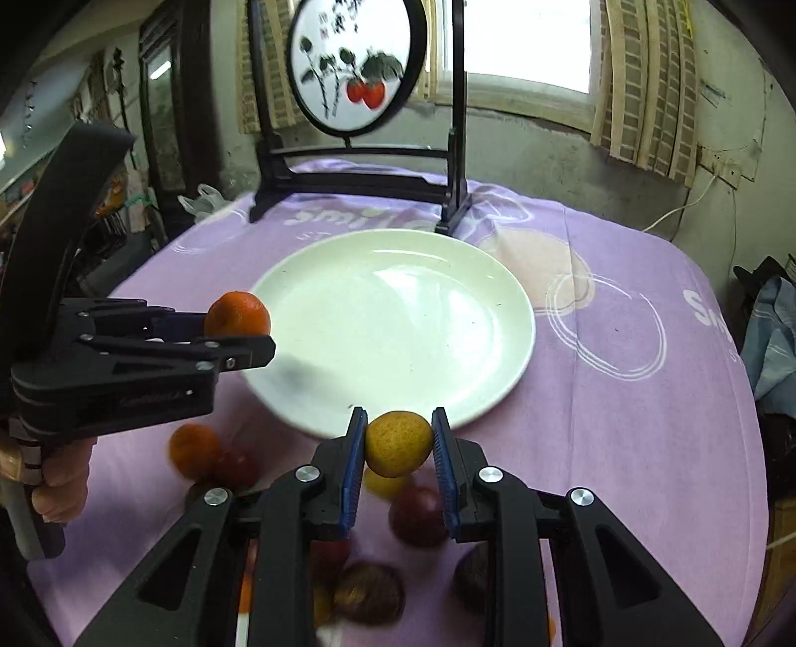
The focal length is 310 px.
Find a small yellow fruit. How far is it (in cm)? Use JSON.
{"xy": [398, 443], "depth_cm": 10.0}
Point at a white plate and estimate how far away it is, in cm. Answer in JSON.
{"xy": [398, 319], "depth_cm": 27.7}
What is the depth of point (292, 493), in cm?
6.5
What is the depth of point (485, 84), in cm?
68.7
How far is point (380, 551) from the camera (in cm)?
15.1
